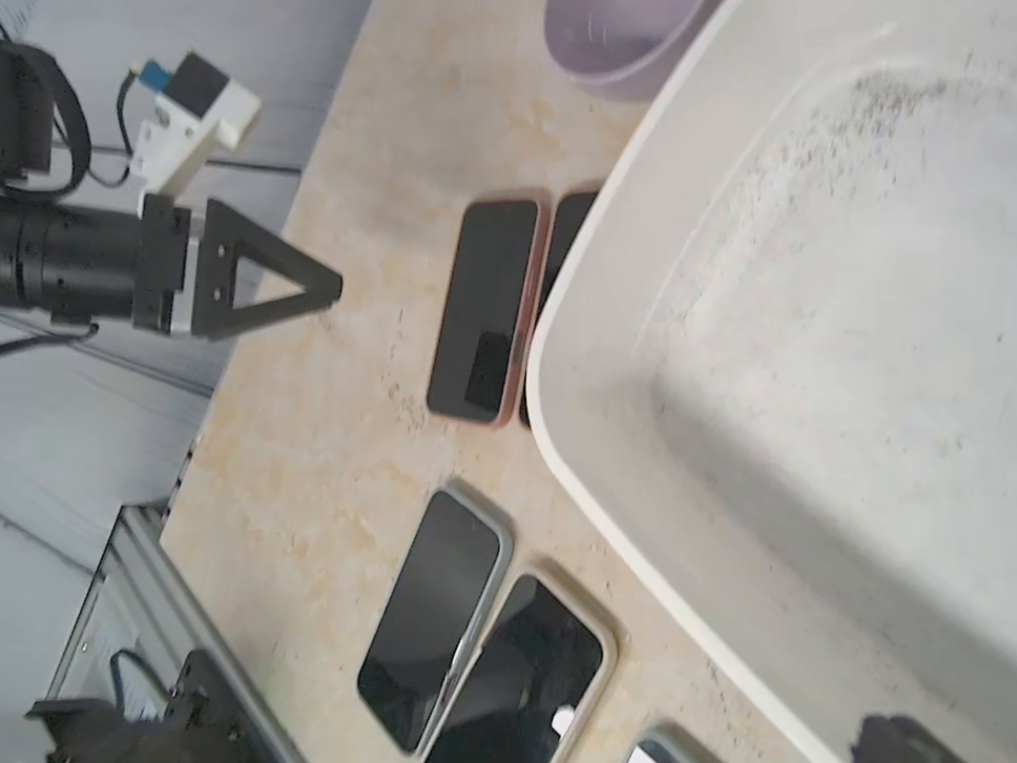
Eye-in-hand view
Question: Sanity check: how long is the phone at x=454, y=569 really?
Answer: 150 millimeters

